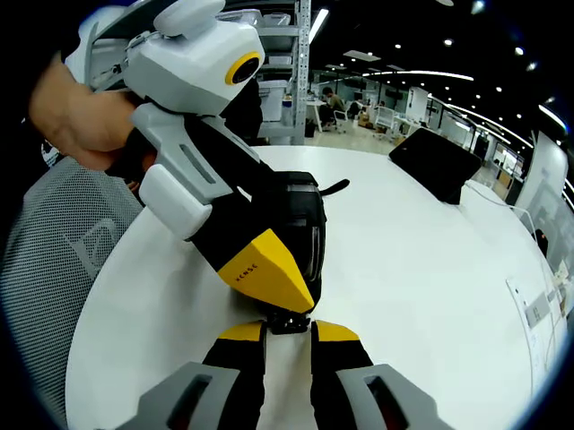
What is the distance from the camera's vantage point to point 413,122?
340.8 cm

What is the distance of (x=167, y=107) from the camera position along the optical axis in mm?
64

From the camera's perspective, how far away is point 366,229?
0.22 m

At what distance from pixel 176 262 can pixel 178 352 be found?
0.10 metres

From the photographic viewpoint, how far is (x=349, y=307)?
5.65 inches

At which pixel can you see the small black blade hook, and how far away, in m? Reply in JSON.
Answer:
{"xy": [287, 323], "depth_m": 0.117}

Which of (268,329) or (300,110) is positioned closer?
(268,329)

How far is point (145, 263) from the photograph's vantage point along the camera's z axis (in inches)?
6.46

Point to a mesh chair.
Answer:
(54, 270)

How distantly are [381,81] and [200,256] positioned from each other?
6.50m

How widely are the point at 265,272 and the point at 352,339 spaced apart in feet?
0.17

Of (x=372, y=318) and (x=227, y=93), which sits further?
(x=372, y=318)

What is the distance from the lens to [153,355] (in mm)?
96

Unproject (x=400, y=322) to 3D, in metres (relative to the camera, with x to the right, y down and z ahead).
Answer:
(0.096, 0.081, 0.129)

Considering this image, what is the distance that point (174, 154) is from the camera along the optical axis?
0.07 m

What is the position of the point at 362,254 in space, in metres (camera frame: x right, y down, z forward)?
(0.077, 0.028, 0.189)

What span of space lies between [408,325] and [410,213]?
0.612ft

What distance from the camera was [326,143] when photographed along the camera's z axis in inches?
116.18

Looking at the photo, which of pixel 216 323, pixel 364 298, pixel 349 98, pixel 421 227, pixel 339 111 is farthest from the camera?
pixel 349 98
